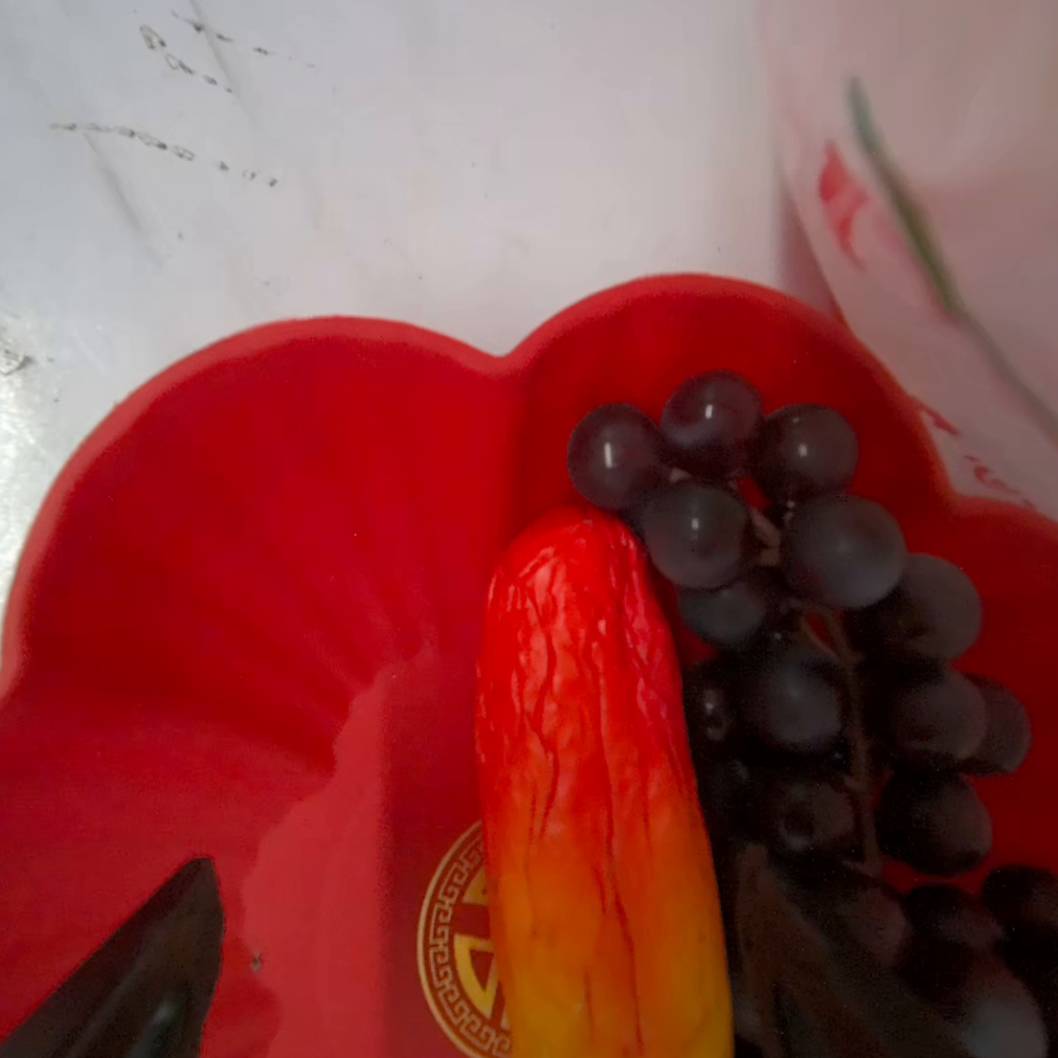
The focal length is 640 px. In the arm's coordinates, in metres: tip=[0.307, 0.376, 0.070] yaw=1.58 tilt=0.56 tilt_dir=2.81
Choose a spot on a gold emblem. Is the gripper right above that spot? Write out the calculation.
Gold emblem: pixel (457, 968)
Spot straight below the gripper: (433, 787)
Offset right in the picture ≈ 0.006 m
Offset up in the picture ≈ -0.039 m
Picture right, in the arm's axes = (cos(yaw), sin(yaw)) = (cos(1.58), sin(1.58)) = (-0.009, 1.000)
Picture up, in the arm's axes = (-sin(yaw), cos(yaw)) = (-1.000, -0.009)
Move = offset right × picture right + offset up × picture up = 0.006 × (-0.009, 1.000) + (-0.039) × (-1.000, -0.009) = (0.039, 0.006) m
Goal = tip + move = (0.307, 0.376) + (0.039, 0.006) = (0.346, 0.382) m
Length of the move = √(0.039² + 0.006²) = 0.039 m
Lined up (within 0.02 m)? 0.039 ≥ 0.02, so no
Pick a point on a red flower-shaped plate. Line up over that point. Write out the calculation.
Red flower-shaped plate: pixel (227, 705)
Spot straight below the gripper: (433, 787)
Offset right in the picture ≈ -0.043 m
Offset up in the picture ≈ 0.021 m
Picture right, in the arm's axes = (cos(yaw), sin(yaw)) = (cos(1.58), sin(1.58)) = (-0.009, 1.000)
Picture up, in the arm's axes = (-sin(yaw), cos(yaw)) = (-1.000, -0.009)
Move = offset right × picture right + offset up × picture up = -0.043 × (-0.009, 1.000) + 0.021 × (-1.000, -0.009) = (-0.021, -0.043) m
Goal = tip + move = (0.307, 0.376) + (-0.021, -0.043) = (0.286, 0.333) m
Length of the move = √((-0.021)² + (-0.043)²) = 0.048 m
Already lined up (within 0.02 m)? 0.048 ≥ 0.02, so no
